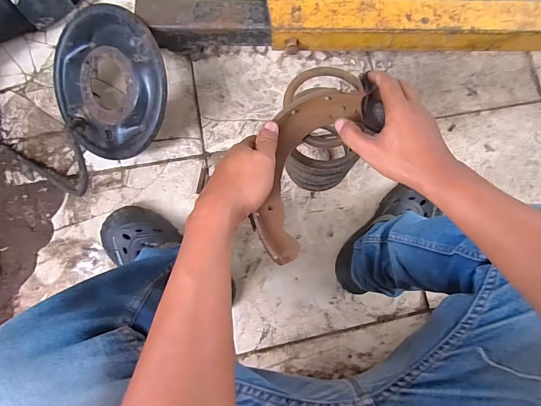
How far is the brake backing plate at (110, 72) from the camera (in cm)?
63.1
